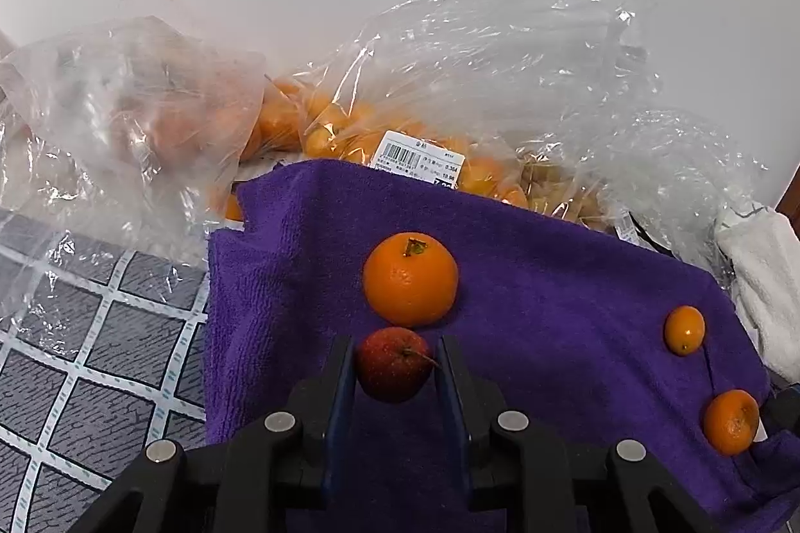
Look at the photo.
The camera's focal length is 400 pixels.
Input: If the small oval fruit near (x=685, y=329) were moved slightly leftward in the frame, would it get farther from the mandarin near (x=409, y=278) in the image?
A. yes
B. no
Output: B
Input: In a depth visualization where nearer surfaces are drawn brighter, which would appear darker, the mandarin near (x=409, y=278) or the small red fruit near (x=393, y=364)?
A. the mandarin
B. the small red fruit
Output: A
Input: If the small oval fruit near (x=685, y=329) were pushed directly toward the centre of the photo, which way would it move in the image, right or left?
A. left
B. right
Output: A
